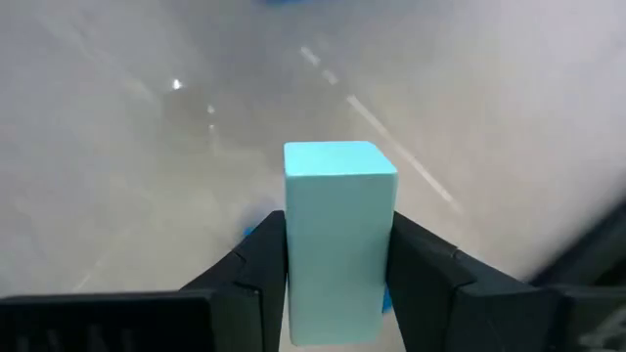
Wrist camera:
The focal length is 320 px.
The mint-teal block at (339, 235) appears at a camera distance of 3.5in.
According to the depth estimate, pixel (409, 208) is 8.5in from the camera.
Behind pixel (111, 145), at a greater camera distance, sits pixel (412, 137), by 1.2in.
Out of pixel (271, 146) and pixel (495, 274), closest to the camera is pixel (495, 274).
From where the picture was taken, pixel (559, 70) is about 8.1in away.
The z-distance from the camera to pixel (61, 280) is 7.5in.
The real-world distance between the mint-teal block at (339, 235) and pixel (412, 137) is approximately 5.2in.
